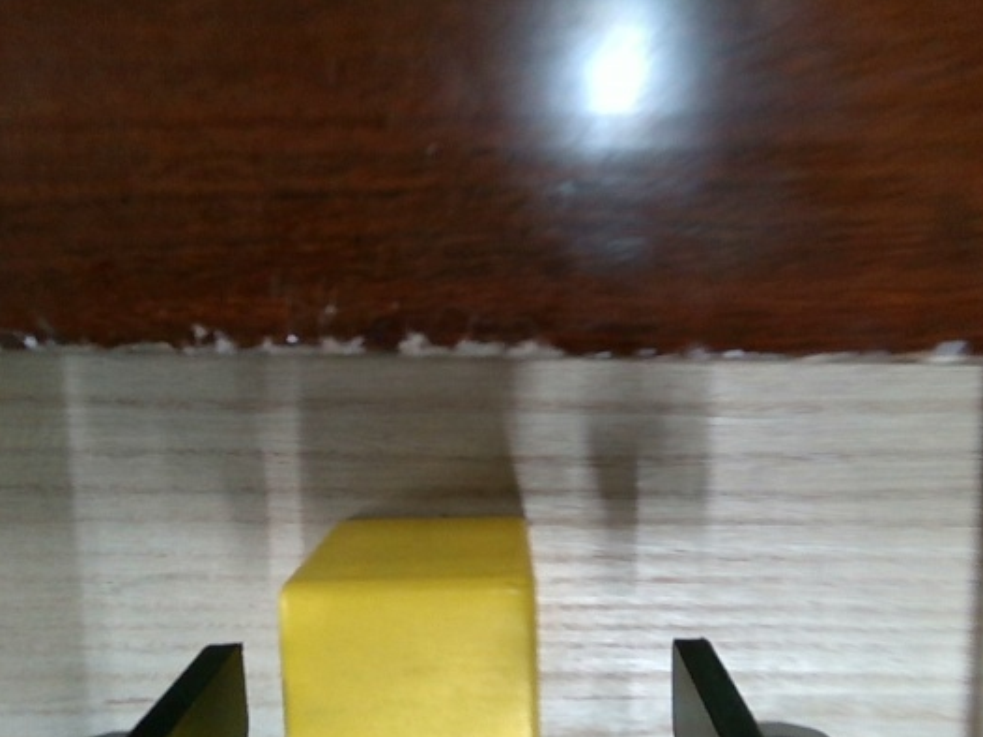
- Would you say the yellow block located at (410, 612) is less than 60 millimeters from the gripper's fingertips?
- yes
